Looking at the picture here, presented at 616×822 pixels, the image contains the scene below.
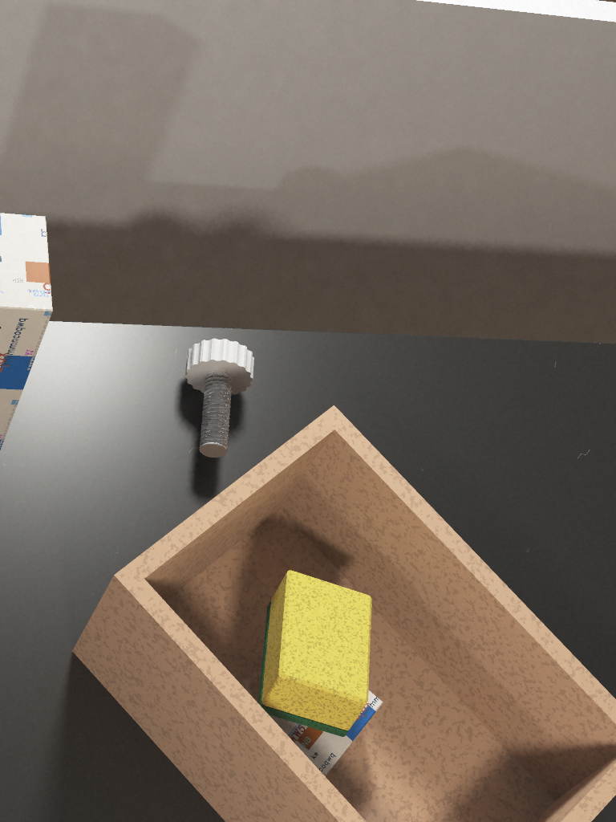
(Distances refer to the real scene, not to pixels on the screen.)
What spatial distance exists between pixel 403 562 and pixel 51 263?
51.7 cm

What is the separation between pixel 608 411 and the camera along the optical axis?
142.5cm

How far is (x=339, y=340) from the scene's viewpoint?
1.376 meters

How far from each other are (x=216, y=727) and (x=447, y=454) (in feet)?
1.116

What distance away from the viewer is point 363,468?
118.9 centimetres

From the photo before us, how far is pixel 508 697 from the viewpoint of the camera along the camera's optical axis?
3.978 ft

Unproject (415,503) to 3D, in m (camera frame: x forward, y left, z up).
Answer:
(1.180, -0.070, -0.060)

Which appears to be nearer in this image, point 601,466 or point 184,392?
point 184,392

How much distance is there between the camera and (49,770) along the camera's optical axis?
1141 mm

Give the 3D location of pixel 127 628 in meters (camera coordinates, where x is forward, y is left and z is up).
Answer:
(1.111, 0.109, -0.132)

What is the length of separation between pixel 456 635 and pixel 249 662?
0.457ft

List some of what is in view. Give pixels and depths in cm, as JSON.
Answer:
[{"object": "bolt", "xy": [217, 385], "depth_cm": 128.3}]

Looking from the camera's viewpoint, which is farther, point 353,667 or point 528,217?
point 528,217

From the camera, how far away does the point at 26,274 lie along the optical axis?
1082 millimetres

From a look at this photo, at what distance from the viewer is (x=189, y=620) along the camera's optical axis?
121.9 centimetres

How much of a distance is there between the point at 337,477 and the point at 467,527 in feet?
0.509

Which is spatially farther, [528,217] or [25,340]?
[528,217]

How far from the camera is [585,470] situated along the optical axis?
138.9cm
